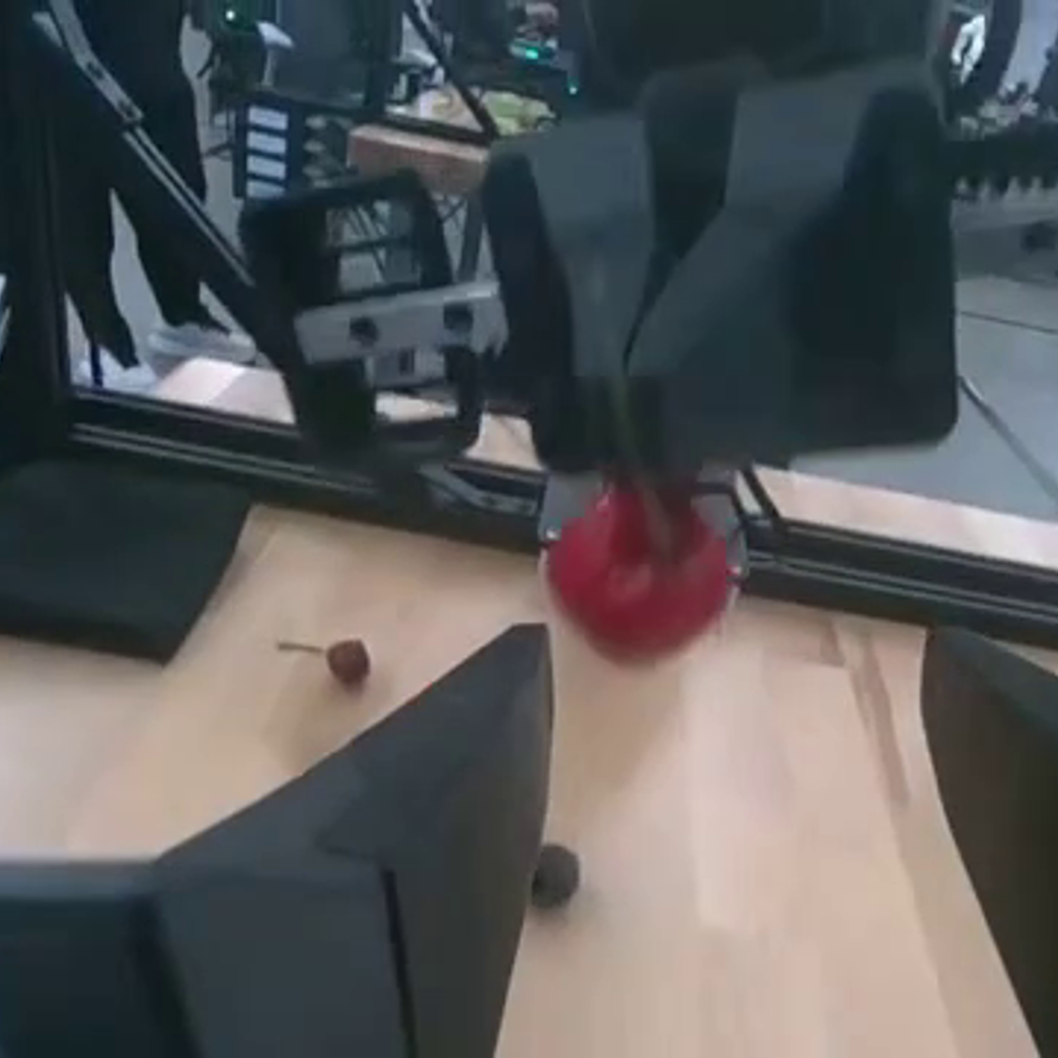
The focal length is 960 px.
How wide should I open the fingers to get around the small red fruit, in inches? Tell me briefly.
Answer:
Something like 0.8 inches.
